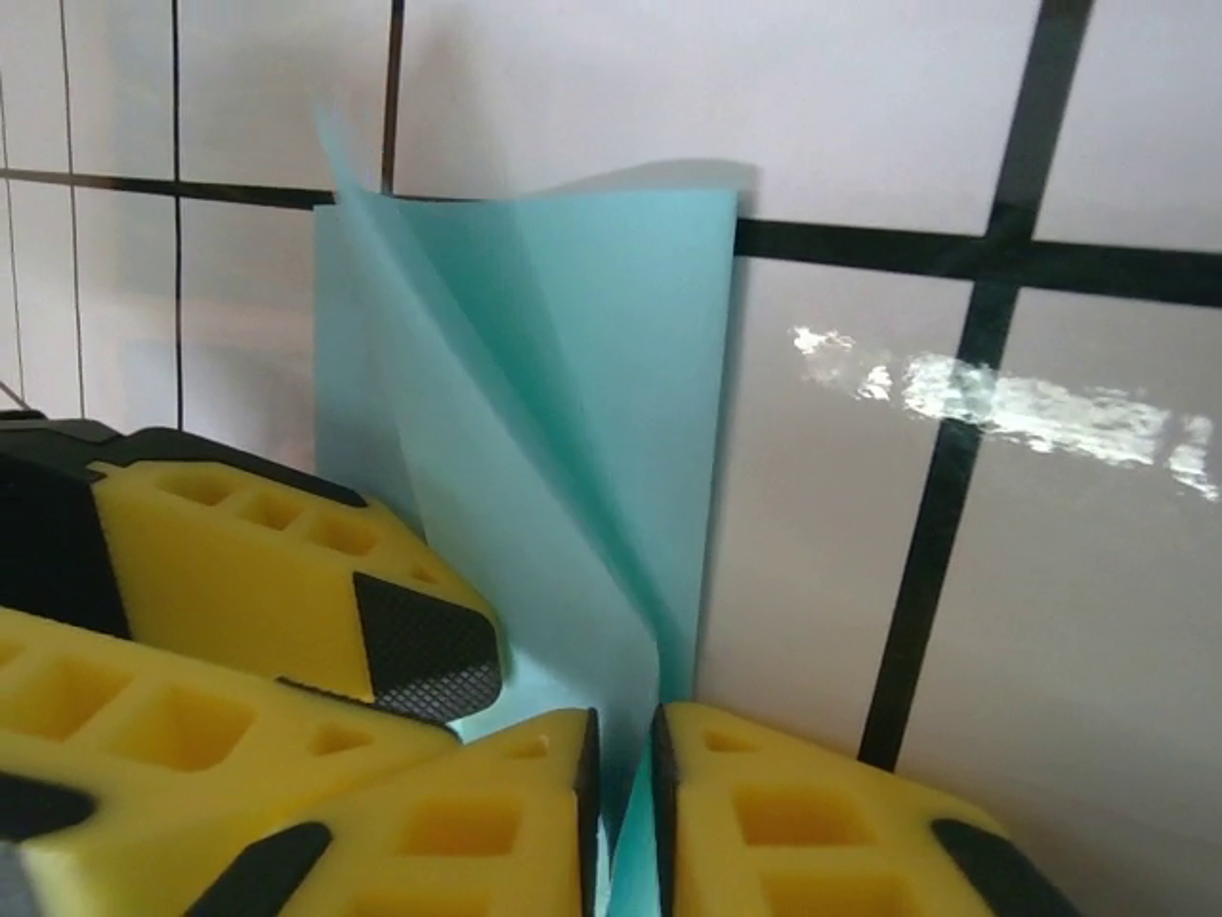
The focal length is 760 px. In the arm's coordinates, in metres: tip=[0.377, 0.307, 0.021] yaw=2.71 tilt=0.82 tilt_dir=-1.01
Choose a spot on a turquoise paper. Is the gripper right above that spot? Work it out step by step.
Turquoise paper: pixel (520, 352)
Where the gripper would land: (640, 738)
Offset right in the image ≈ -0.023 m
Offset up in the image ≈ 0.050 m
Image right, in the arm's axes = (cos(yaw), sin(yaw)) = (cos(2.71), sin(2.71)) = (-0.908, 0.418)
Image up, in the arm's axes = (-sin(yaw), cos(yaw)) = (-0.418, -0.908)
Move = offset right × image right + offset up × image up = -0.023 × (-0.908, 0.418) + 0.050 × (-0.418, -0.908) = (0.000, -0.055) m
Goal = tip + move = (0.377, 0.307) + (0.000, -0.055) = (0.377, 0.252) m
Length of the move = √(0.000² + (-0.055)²) = 0.055 m
Lined up (within 0.02 m)? 0.055 ≥ 0.02, so no
